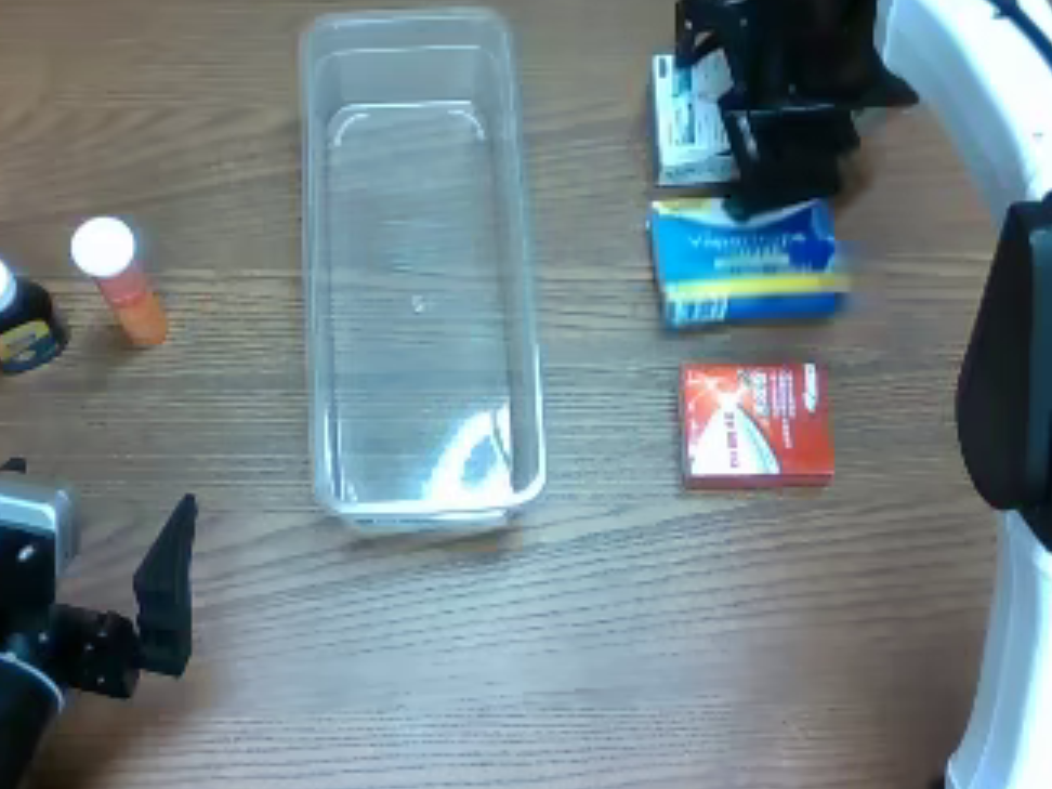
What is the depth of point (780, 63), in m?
0.82
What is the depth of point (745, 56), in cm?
85.8
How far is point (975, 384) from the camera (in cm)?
58.6
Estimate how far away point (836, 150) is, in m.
0.86
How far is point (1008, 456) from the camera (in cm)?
56.2
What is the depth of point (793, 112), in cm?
84.1
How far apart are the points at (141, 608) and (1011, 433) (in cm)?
40.1
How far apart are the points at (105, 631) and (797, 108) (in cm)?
46.9
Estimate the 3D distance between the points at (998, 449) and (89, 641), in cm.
40.9
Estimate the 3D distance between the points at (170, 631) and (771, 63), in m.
0.45
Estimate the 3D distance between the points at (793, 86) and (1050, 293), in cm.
31.4
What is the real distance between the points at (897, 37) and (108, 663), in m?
0.47
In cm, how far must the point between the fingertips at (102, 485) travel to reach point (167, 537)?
6.7
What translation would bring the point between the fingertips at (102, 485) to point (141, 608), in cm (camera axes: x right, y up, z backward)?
3.3, -5.1, 6.6
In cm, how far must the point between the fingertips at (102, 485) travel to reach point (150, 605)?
9.4
